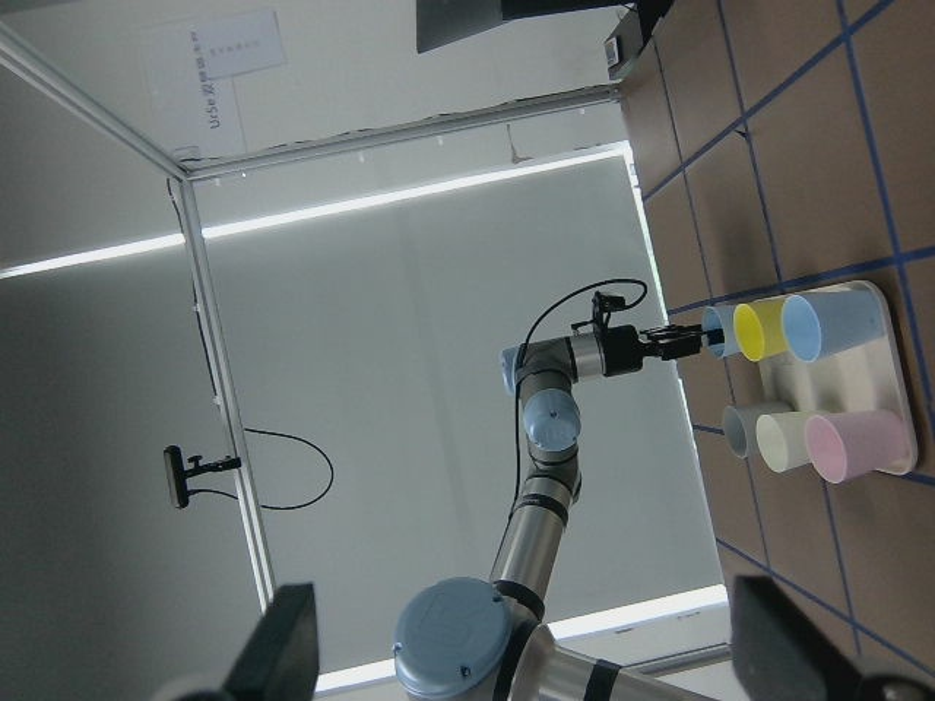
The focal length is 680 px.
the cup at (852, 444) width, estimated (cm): 7
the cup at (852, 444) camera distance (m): 0.72
